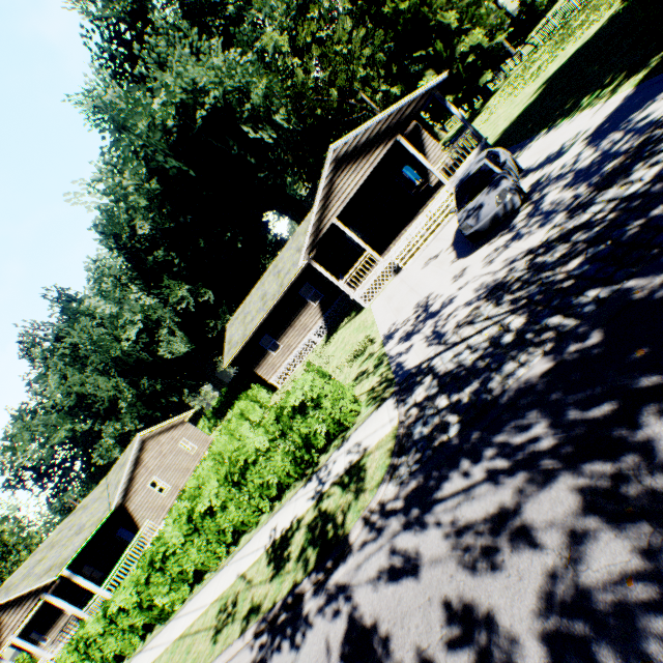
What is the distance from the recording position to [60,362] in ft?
181

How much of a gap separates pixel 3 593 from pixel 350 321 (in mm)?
25580

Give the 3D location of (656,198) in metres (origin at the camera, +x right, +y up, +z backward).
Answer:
(5.35, 2.19, -5.46)

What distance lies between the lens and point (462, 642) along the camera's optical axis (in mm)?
3613

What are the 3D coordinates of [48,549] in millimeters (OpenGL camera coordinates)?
(-18309, -14092, -21422)

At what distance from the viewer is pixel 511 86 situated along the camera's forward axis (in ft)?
94.6

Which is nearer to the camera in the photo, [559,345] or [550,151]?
[559,345]

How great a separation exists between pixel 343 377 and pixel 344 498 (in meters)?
6.76

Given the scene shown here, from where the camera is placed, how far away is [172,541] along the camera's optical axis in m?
11.3

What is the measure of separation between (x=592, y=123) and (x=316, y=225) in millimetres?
11662

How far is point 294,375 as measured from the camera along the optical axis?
24.4 m

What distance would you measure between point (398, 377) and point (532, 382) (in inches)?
176

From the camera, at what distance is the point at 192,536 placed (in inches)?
445

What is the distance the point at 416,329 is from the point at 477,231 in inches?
139

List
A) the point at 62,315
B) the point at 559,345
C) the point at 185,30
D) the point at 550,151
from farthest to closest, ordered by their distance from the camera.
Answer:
the point at 62,315, the point at 185,30, the point at 550,151, the point at 559,345

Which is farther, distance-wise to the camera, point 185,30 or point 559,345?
point 185,30

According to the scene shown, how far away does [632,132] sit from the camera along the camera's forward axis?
756 cm

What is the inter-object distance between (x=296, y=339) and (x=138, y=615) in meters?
16.8

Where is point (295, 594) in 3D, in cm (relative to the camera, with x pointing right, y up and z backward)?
(-71, -523, -660)

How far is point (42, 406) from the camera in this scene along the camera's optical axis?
61688 millimetres

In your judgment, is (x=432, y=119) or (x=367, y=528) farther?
(x=432, y=119)

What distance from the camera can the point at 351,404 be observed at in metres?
9.72

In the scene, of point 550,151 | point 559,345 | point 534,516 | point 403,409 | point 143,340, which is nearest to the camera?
point 534,516
